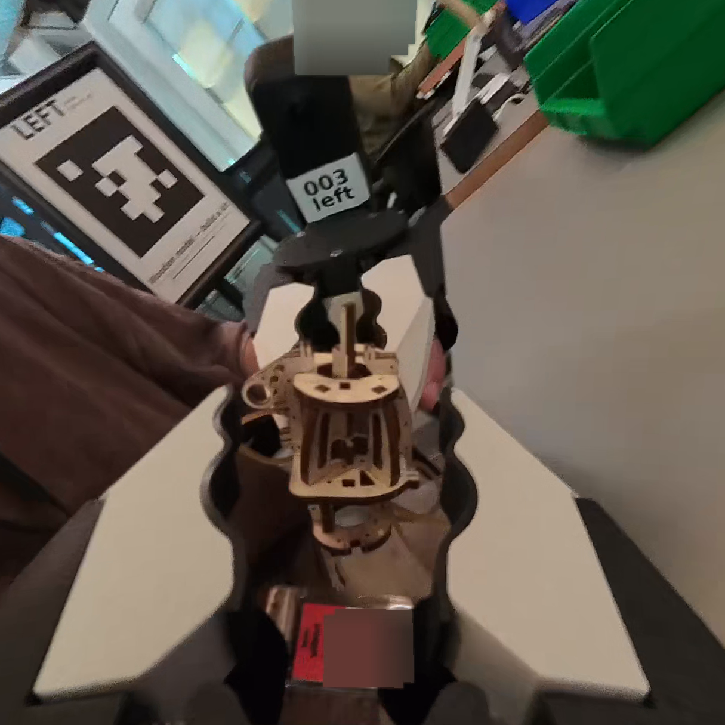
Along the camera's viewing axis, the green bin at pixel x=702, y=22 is 41.0 centimeters out.
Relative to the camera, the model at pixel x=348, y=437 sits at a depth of 14.8 centimeters.
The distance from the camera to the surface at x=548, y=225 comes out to 49.4 centimeters.
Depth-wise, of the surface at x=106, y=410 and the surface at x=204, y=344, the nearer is the surface at x=106, y=410.
